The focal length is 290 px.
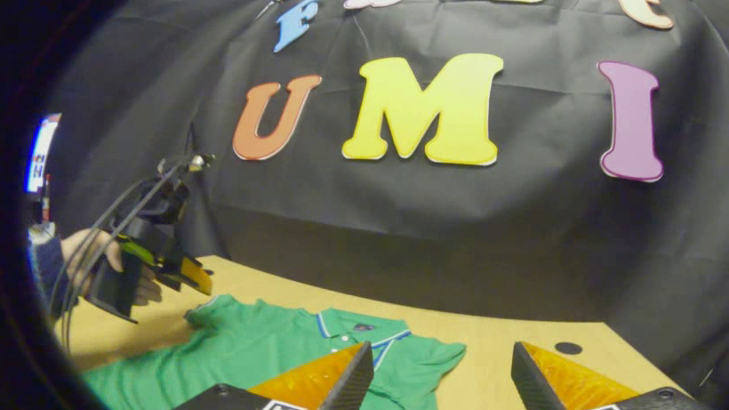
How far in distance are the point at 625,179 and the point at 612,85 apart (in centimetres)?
24.0

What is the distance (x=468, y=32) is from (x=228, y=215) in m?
0.885

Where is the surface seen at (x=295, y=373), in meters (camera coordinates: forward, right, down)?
(0.107, -0.038, 0.084)

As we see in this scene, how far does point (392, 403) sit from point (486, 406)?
0.119 metres

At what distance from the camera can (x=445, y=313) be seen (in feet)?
1.836

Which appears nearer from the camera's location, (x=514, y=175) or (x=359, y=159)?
(x=514, y=175)

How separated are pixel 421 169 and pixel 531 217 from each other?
0.243 metres

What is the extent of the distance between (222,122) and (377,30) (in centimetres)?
62.5

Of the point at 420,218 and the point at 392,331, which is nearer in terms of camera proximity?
the point at 392,331

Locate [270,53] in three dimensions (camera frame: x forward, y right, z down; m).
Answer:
(0.928, -0.418, -0.658)

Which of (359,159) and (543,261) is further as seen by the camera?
(359,159)

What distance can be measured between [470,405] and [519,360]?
24.4 cm

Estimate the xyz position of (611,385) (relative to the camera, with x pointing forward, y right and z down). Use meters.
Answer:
(0.055, 0.087, 0.079)

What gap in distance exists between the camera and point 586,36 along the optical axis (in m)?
0.429

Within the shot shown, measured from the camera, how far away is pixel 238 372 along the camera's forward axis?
0.306 meters

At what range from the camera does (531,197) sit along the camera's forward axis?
0.459m

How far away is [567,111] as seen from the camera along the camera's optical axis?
435 millimetres

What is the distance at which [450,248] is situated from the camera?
0.533m

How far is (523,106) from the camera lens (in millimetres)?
487

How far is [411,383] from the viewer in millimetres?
297

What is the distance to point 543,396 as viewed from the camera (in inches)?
2.65
